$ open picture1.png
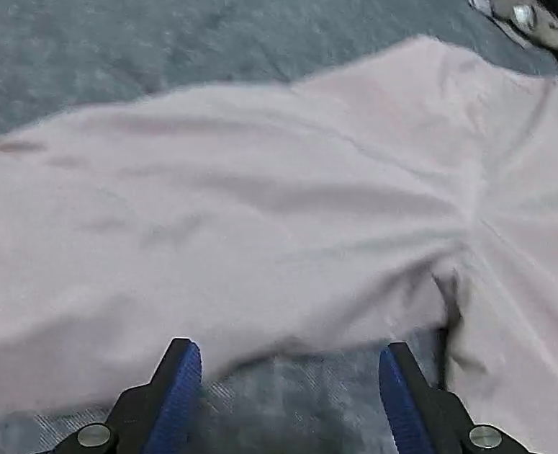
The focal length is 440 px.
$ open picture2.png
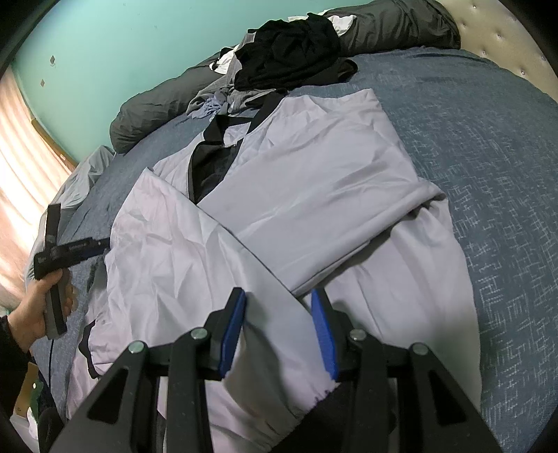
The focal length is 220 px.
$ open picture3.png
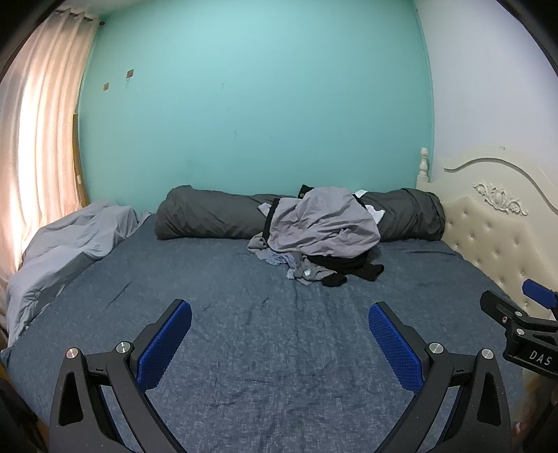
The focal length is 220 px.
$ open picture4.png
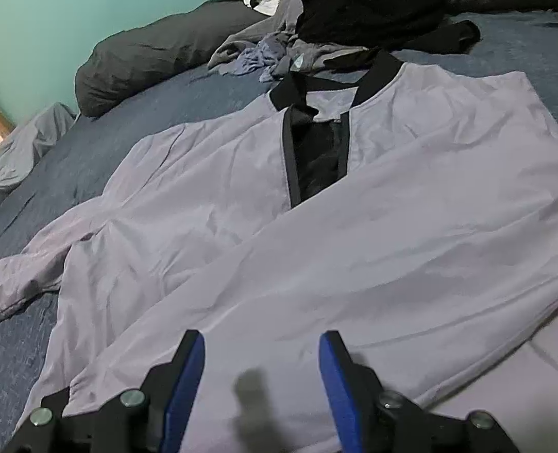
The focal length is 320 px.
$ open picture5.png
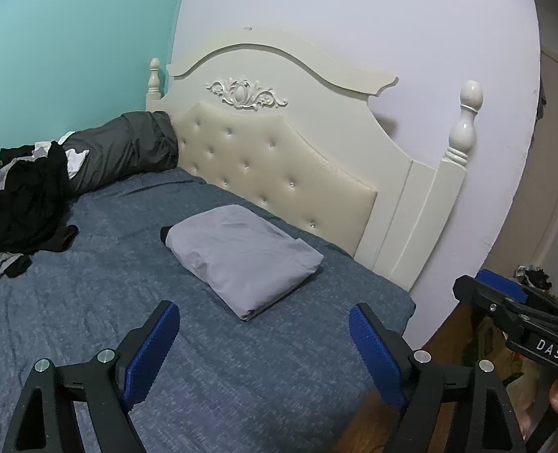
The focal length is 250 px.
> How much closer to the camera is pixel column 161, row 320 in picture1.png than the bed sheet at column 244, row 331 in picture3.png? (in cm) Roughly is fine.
41 centimetres.
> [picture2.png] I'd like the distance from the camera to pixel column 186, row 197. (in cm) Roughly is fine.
23 centimetres.
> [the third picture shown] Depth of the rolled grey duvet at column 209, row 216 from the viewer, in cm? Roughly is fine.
107 centimetres.
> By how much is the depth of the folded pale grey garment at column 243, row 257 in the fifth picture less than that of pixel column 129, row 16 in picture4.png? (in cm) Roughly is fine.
37 centimetres.
